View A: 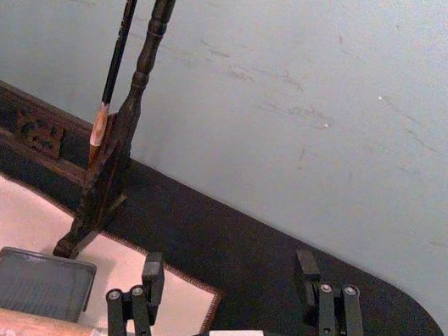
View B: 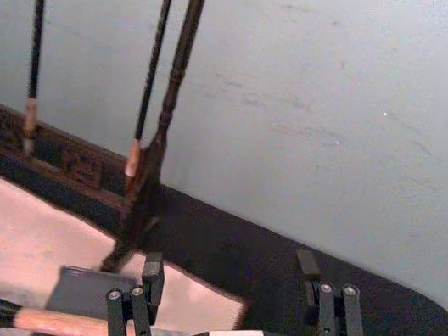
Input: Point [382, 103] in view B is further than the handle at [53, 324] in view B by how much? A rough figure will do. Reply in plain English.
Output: From the viewpoint, point [382, 103] in view B is farther than the handle at [53, 324] in view B by approximately 19 cm.
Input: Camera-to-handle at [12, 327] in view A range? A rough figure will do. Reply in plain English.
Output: The handle at [12, 327] in view A appears at a camera distance of 16 cm.
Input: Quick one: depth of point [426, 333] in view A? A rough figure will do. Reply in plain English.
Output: The distance from the camera to point [426, 333] in view A comes out to 38 cm.
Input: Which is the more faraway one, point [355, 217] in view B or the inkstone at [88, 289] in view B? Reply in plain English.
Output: Of the two, point [355, 217] in view B and the inkstone at [88, 289] in view B, the farther is point [355, 217] in view B.
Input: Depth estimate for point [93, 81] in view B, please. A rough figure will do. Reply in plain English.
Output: The z-distance from the camera to point [93, 81] in view B is 50 cm.
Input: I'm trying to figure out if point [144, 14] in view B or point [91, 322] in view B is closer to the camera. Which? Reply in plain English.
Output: Comparing point [144, 14] in view B and point [91, 322] in view B, the smaller distance from the camera belongs to point [91, 322] in view B.
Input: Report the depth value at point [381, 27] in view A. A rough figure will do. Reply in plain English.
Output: The camera sees point [381, 27] in view A at a depth of 34 cm.
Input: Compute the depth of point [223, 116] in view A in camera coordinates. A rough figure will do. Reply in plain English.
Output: The camera is separated from point [223, 116] in view A by 42 cm.
